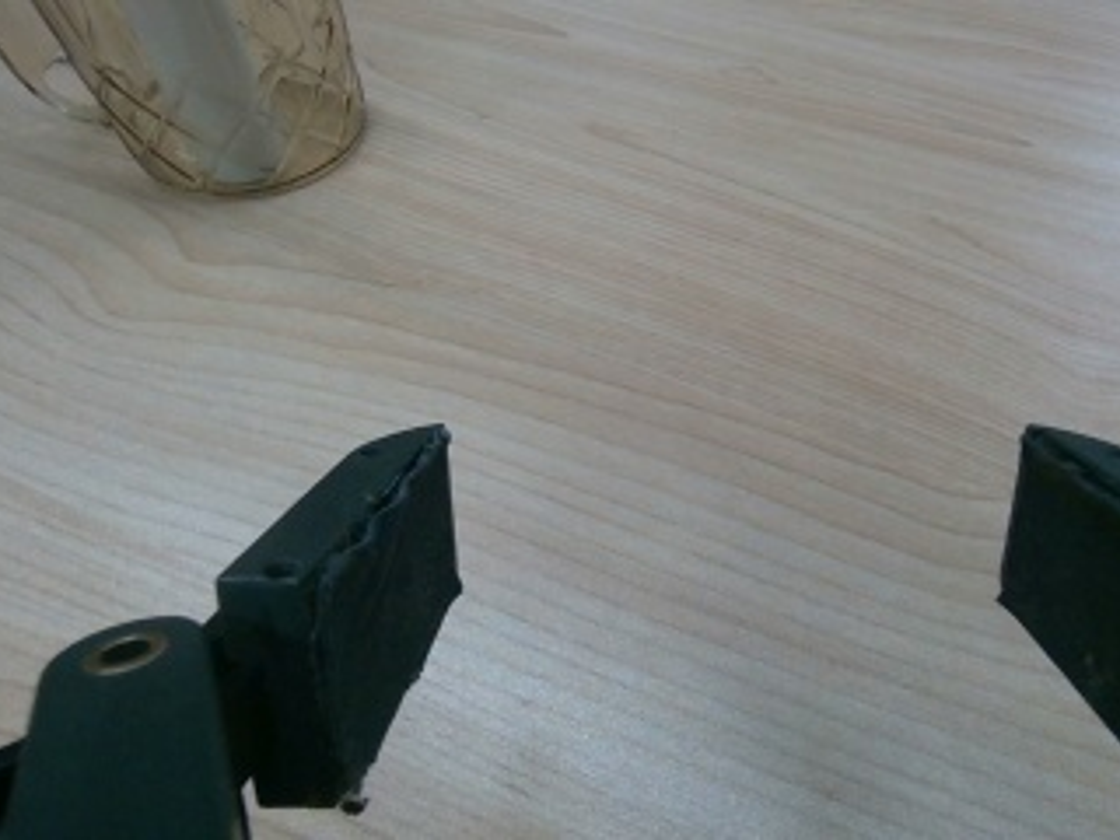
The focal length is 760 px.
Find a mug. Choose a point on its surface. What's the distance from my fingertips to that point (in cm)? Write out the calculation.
Where the fingertips would meet: pixel (723, 463), depth ≈ 11.2 cm
Mug: pixel (218, 78), depth ≈ 20.3 cm
Ahead = object depth - fingertip depth = 20.3 - 11.2 = 9.1 cm
Right of the fingertips ≈ -12.8 cm
Down from the fingertips ≈ -9.8 cm
Straight-line distance = √(ahead² + right² + down²) = √(9.1² + (-12.8)² + (-9.8)²) = 18.5 cm
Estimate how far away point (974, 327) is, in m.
0.207
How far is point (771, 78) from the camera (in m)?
0.281
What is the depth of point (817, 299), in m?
0.211
